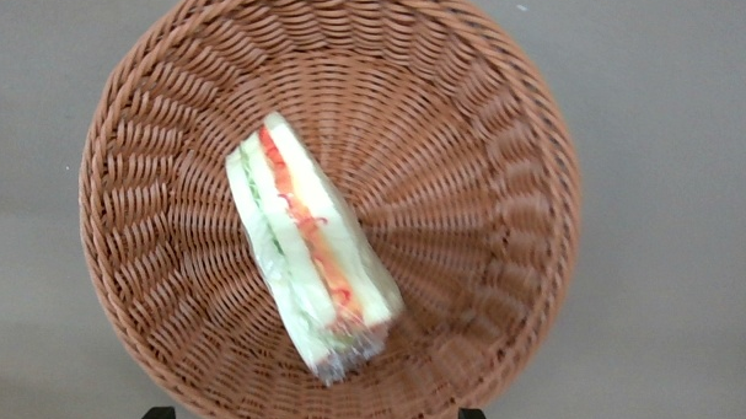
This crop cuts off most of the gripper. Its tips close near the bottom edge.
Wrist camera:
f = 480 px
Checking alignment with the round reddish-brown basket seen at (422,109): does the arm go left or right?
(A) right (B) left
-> (A) right
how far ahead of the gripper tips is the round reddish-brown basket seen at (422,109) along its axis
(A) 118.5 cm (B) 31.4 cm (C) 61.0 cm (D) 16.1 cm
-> (D) 16.1 cm
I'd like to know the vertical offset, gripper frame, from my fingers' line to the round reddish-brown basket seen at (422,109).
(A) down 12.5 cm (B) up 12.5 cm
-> (B) up 12.5 cm
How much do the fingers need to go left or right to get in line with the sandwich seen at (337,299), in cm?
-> right 0.4 cm
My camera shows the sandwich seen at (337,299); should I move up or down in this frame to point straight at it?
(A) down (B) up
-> (B) up
